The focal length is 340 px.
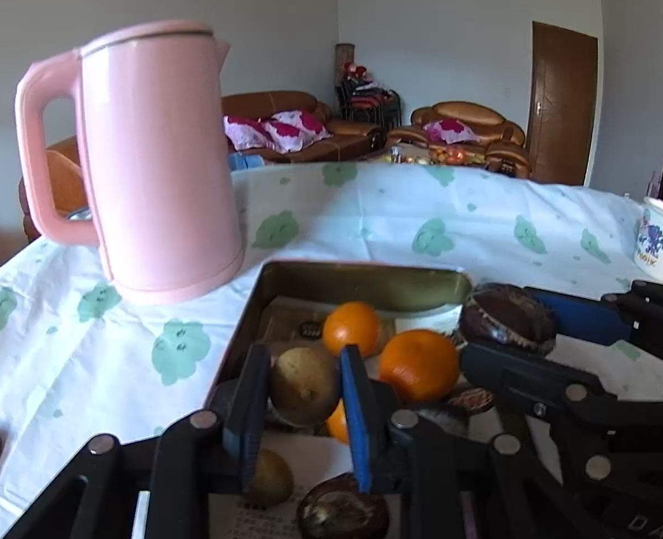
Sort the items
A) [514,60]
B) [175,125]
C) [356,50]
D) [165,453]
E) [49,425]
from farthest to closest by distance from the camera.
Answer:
[356,50]
[514,60]
[175,125]
[49,425]
[165,453]

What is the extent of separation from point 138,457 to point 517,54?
15.159ft

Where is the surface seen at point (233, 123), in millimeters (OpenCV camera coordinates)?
(-707, -1079, 2256)

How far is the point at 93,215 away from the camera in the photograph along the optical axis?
0.232m

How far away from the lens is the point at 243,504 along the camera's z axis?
0.422 feet

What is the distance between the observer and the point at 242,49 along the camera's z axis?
2.677 meters

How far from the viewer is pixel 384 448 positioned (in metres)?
0.074

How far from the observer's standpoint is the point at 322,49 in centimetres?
369.6

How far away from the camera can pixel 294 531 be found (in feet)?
0.391

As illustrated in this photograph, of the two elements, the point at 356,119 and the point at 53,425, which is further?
the point at 356,119

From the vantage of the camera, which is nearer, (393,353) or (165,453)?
(165,453)

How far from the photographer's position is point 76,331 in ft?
0.726

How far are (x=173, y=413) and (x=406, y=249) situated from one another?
277mm

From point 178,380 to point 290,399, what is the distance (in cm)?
12.9

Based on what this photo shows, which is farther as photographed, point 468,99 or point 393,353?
point 468,99

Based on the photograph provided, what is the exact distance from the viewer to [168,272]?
25.9 cm

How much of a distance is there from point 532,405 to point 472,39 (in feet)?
14.970

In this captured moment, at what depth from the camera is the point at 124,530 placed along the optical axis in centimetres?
4.7

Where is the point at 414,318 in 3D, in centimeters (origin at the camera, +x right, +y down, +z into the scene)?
(6.4, 3.8, 25.5)

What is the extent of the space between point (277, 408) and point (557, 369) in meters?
0.091

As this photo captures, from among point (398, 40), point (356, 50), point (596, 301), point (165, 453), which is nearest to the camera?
point (165, 453)

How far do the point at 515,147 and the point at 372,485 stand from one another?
3.768 metres

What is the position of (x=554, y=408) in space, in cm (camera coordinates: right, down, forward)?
(6.7, 4.1, 7.9)
